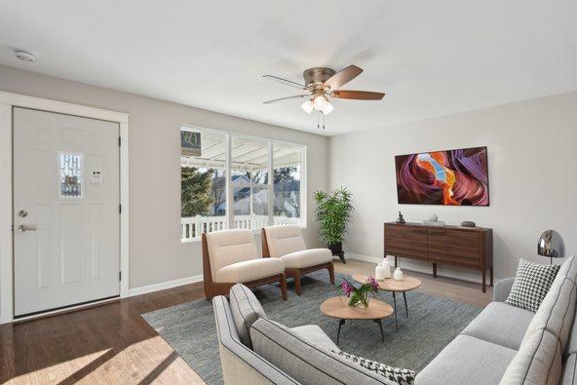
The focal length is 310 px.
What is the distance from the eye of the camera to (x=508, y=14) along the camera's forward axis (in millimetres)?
2215

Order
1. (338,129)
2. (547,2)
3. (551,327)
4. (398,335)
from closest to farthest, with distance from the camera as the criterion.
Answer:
(551,327)
(547,2)
(398,335)
(338,129)

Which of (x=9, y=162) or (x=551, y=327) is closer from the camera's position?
(x=551, y=327)

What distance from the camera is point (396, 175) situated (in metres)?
5.53

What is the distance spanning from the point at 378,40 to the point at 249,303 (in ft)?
7.55

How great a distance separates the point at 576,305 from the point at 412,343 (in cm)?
131

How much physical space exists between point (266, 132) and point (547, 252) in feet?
13.7

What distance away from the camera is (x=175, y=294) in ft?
12.9

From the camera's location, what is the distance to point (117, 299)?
12.2ft

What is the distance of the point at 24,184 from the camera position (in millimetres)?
3174

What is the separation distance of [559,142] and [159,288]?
5453mm

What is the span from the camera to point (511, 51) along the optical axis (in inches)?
109

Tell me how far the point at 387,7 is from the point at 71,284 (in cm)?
404

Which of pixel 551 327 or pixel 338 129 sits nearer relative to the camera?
pixel 551 327

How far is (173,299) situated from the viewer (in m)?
3.76

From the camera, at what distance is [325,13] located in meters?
2.22

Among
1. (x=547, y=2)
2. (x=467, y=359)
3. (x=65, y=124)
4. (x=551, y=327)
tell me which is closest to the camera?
(x=551, y=327)

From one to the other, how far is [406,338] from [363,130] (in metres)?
4.13

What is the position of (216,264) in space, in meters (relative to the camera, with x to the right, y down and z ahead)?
(-0.86, 0.87, 3.74)

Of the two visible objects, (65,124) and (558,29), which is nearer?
(558,29)

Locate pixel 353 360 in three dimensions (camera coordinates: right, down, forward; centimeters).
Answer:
(24, 63, 116)

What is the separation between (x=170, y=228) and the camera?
4.28 meters

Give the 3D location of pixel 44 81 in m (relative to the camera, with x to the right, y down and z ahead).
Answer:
(-2.58, -1.17, 3.31)
